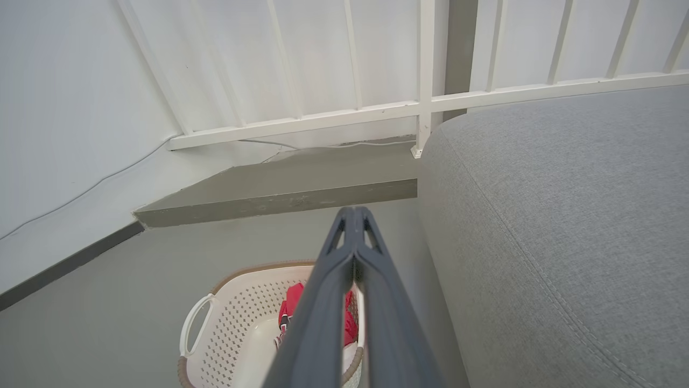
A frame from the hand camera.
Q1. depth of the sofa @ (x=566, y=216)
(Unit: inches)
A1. 9.9in.

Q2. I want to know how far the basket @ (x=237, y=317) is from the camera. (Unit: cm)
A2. 53.1cm.

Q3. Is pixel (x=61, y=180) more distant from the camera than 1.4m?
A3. no

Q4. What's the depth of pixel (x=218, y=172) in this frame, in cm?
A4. It's 104.7cm away.

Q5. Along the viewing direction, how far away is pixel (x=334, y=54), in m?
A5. The depth is 0.944m.

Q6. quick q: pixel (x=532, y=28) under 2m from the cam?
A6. yes

